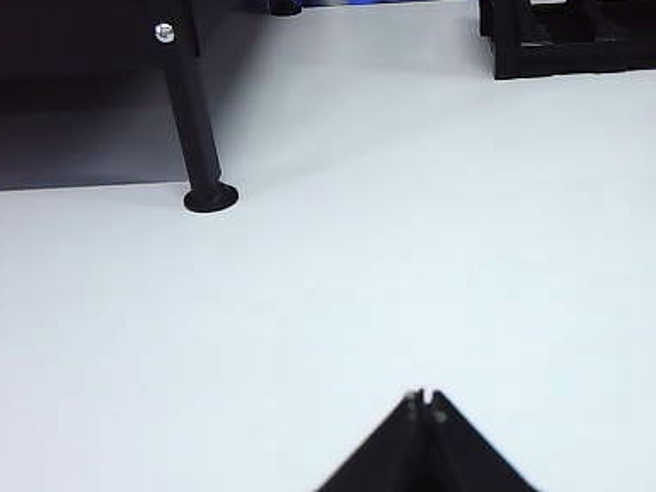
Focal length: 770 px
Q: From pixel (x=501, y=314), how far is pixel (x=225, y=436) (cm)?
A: 12.1 cm.
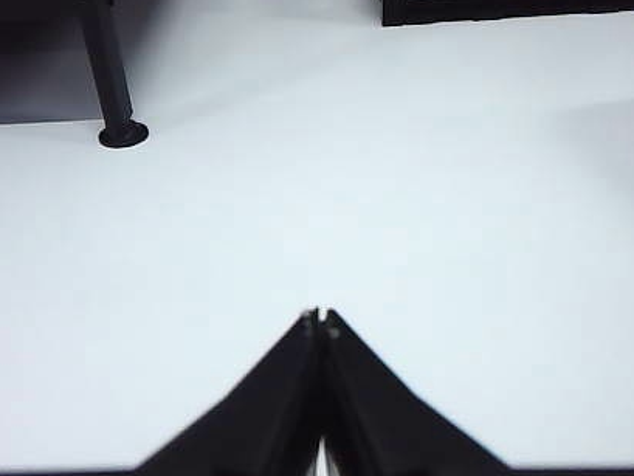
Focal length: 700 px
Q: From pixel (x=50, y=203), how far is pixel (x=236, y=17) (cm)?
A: 27.2 cm.
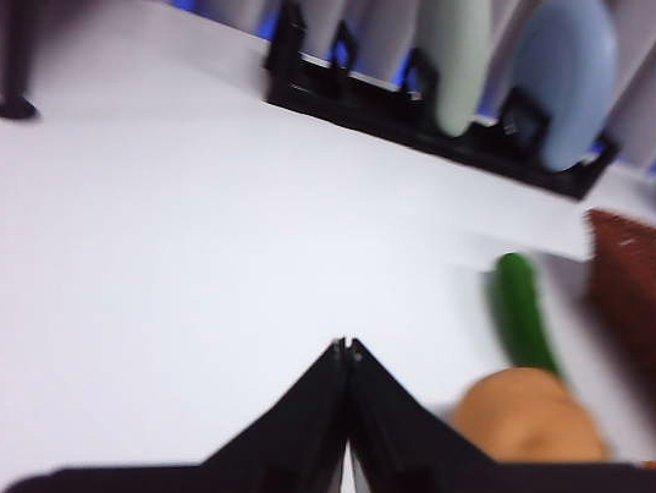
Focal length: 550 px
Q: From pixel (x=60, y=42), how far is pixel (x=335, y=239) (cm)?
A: 29.9 cm.
